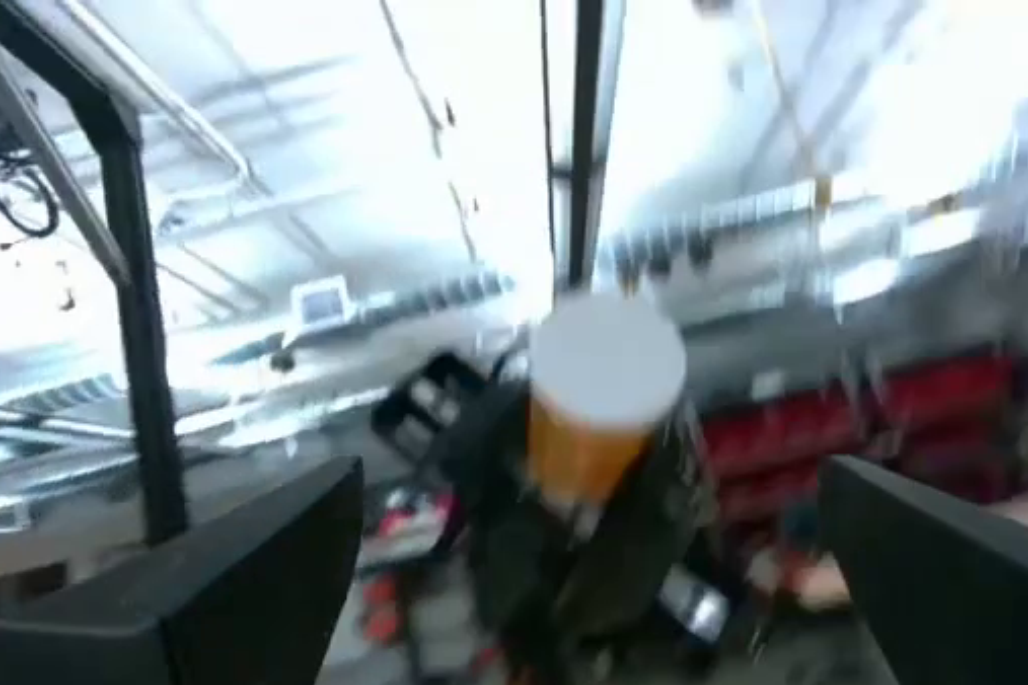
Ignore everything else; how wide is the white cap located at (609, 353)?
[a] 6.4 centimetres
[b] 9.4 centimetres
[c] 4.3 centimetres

c

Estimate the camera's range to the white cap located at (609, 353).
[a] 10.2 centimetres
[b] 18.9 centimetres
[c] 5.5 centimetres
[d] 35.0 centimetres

b

